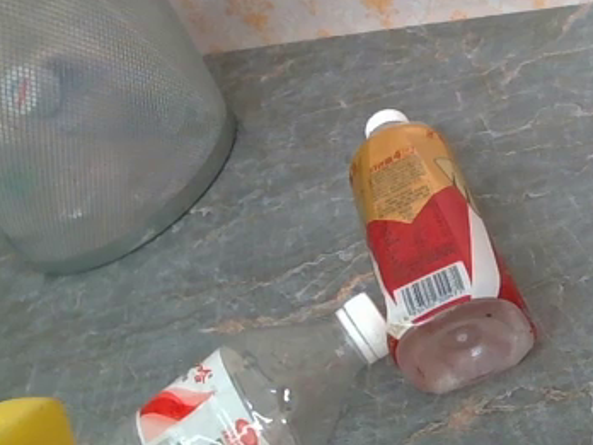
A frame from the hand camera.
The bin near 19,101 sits 17.1 inches from the camera.
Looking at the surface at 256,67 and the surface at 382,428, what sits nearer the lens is the surface at 382,428.
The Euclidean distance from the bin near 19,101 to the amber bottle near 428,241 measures 10.9 inches.
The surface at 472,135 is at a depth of 17.3 inches.
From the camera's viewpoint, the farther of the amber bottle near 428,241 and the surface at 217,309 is the surface at 217,309.
